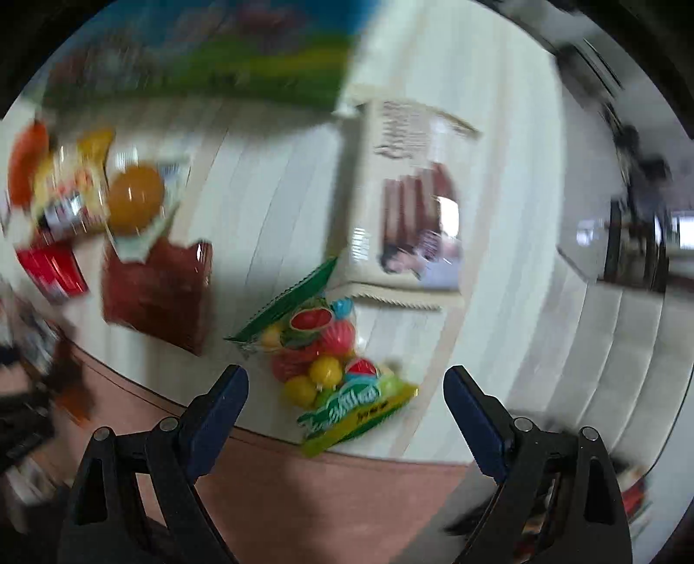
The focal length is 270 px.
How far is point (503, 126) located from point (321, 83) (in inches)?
5.15

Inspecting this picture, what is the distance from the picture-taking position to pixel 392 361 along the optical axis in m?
0.146

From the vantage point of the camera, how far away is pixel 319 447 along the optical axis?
0.468 feet

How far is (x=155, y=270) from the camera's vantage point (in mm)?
121

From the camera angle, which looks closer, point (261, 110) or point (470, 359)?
point (261, 110)

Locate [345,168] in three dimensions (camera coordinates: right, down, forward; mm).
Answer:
(0, -66, 129)

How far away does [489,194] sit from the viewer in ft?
0.459

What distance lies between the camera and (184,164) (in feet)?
0.383

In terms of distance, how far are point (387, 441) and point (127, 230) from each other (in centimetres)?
20.2

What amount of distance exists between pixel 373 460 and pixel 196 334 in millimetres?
138

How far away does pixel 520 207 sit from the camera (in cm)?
14.4

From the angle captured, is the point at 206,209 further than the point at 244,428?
No

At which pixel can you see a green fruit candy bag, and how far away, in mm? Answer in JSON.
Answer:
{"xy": [330, 365], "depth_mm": 134}

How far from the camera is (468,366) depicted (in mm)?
154

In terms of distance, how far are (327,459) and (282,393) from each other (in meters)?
0.059

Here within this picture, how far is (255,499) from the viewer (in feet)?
0.500

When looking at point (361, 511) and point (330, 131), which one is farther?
point (361, 511)

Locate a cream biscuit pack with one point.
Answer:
(408, 204)

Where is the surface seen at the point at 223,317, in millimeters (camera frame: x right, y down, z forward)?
(-64, 12, 132)
